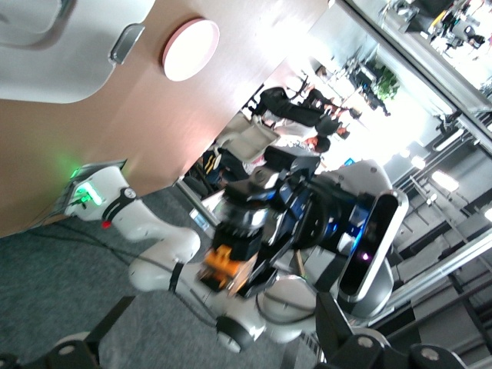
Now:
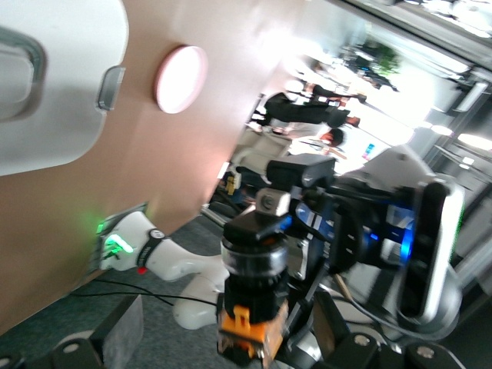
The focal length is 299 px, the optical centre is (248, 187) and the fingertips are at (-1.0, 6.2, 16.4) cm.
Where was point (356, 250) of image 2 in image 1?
[317, 235]
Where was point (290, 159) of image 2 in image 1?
[283, 148]
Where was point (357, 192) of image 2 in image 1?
[329, 188]
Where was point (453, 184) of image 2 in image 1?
[404, 198]
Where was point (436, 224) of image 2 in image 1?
[384, 228]
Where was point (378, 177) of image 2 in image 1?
[349, 181]
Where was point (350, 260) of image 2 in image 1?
[310, 242]
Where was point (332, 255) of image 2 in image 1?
[297, 233]
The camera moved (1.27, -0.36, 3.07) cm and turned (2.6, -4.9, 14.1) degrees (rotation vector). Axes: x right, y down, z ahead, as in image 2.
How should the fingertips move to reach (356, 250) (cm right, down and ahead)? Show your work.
Match in image 1: (317, 235)
Lens distortion: too large to triangulate
Depth by eye ≈ 21.6 cm
Right of the camera = (x - centre x) × depth / focal length = (356 - 248) × 21.6 / 299 = 7.8 cm
Down from the camera = (y - centre y) × depth / focal length = (250 - 187) × 21.6 / 299 = 4.6 cm
Offset = (right, down, depth) - fingertips = (7.8, 4.6, 21.6) - (-1.0, 6.2, 16.4) = (8.8, -1.6, 5.2) cm
If I closed now, would that point be between the fingertips? no
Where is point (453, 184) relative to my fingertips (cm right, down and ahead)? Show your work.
Match in image 1: (404, 198)
Lens distortion: too large to triangulate
Depth by eye ≈ 18.6 cm
Right of the camera = (x - centre x) × depth / focal length = (453 - 248) × 18.6 / 299 = 12.8 cm
Down from the camera = (y - centre y) × depth / focal length = (184 - 187) × 18.6 / 299 = -0.2 cm
Offset = (right, down, depth) - fingertips = (12.8, -0.2, 18.6) - (-1.0, 6.2, 16.4) = (13.8, -6.4, 2.2) cm
If I closed now, would that point be between the fingertips? no
